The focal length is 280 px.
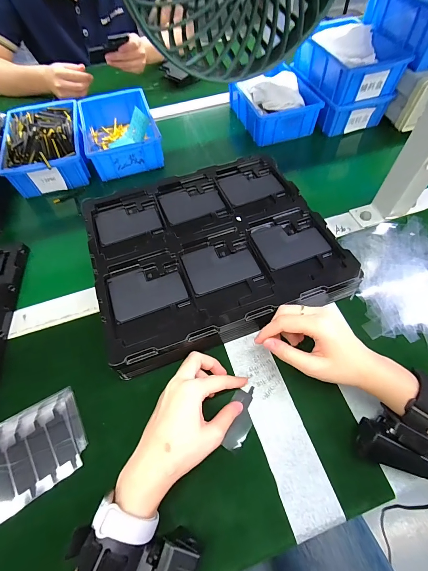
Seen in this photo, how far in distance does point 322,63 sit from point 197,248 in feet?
1.534

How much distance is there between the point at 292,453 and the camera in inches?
11.65

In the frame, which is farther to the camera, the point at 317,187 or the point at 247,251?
the point at 317,187

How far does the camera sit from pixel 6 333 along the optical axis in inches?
14.79

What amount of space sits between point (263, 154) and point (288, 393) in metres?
0.496

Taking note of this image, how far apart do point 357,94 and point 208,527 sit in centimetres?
69.9

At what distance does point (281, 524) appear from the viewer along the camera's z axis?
0.870ft

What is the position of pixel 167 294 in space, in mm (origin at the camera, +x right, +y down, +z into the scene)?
(-59, 11, 356)

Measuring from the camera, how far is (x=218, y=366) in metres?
0.331

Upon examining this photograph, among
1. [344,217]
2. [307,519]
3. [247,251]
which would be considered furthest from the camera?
[344,217]

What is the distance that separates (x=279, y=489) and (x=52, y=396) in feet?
0.892

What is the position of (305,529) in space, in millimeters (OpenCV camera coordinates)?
(86, 229, 264)

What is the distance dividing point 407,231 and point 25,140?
26.37 inches

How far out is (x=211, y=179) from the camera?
0.464 metres

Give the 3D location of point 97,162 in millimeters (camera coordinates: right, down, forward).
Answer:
(-212, -223, 510)

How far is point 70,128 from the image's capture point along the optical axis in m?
0.529

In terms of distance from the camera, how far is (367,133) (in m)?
0.609

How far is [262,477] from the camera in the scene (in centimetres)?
28.4

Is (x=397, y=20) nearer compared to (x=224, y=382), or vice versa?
(x=224, y=382)

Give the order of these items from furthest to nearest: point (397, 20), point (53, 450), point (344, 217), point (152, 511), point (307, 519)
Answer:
point (397, 20)
point (344, 217)
point (53, 450)
point (307, 519)
point (152, 511)

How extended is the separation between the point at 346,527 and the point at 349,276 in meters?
0.337

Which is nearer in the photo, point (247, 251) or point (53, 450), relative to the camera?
point (53, 450)

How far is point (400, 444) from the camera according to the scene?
0.258 m
